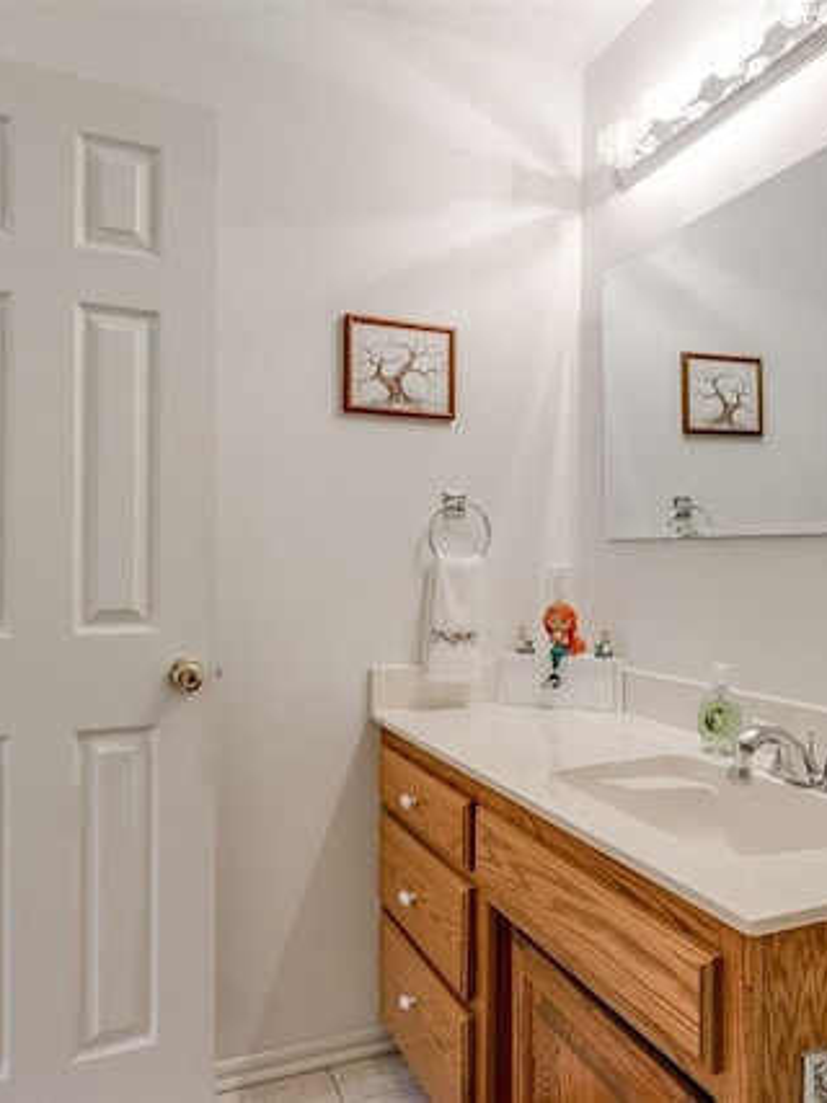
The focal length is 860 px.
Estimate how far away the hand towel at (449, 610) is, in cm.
205.7
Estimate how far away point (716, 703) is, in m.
1.66
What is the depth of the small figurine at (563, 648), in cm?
214.1
